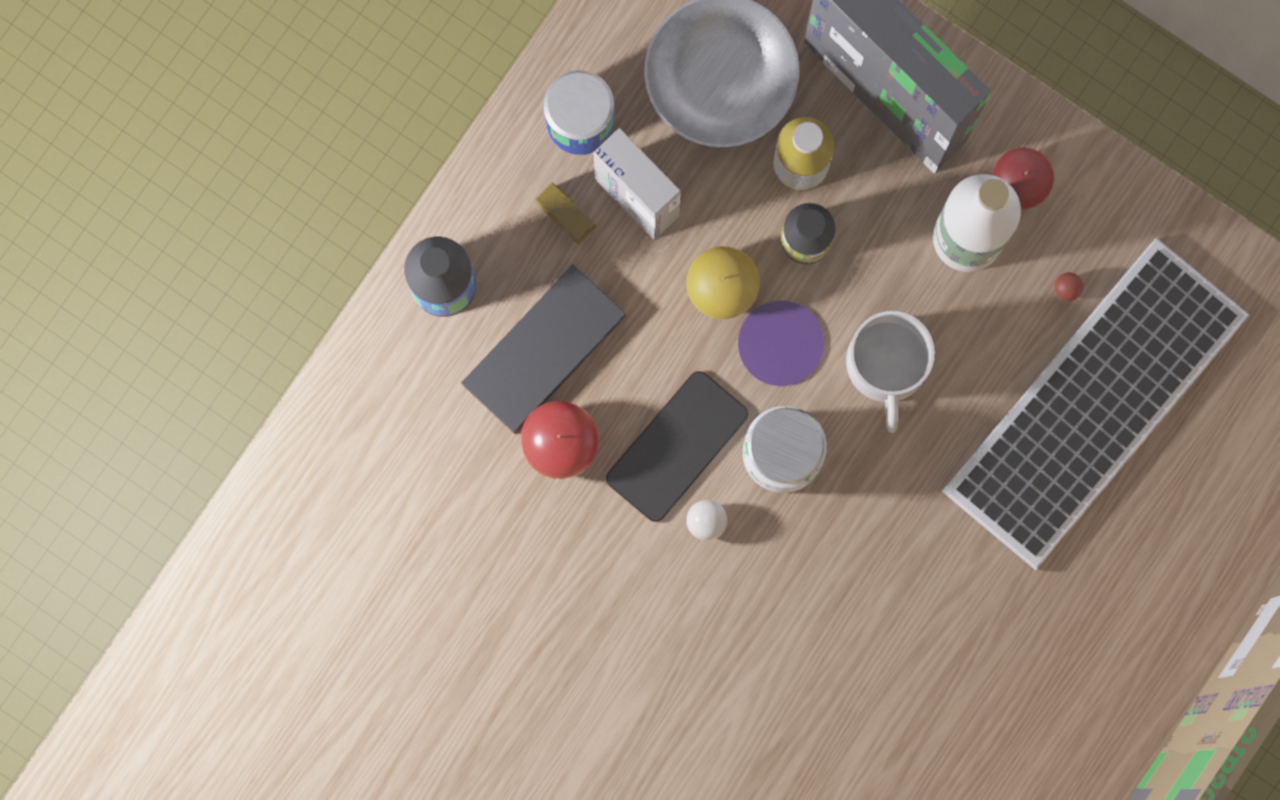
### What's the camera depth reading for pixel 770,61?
Its depth is about 4.07 m.

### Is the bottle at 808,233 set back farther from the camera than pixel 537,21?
nope

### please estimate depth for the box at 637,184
Somewhere near 3.89 m.

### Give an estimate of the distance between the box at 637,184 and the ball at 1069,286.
Estimated: 0.49 m.

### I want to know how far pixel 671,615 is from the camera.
Roughly 4.02 m.

